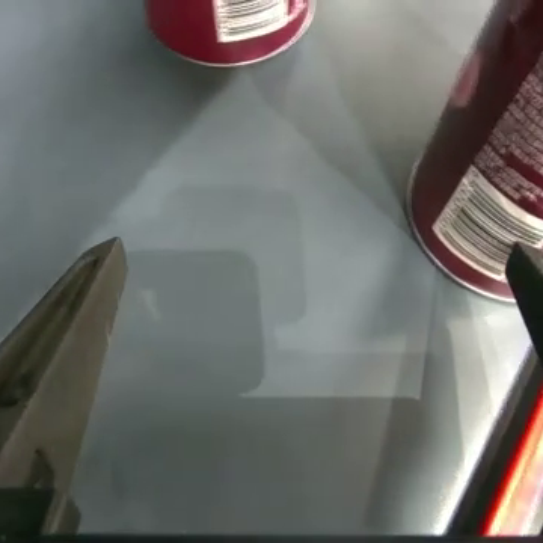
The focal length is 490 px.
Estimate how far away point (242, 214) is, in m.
0.156
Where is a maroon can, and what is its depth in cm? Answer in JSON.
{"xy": [225, 32], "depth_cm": 16.3}
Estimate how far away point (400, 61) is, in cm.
17.7
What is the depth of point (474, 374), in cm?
14.0
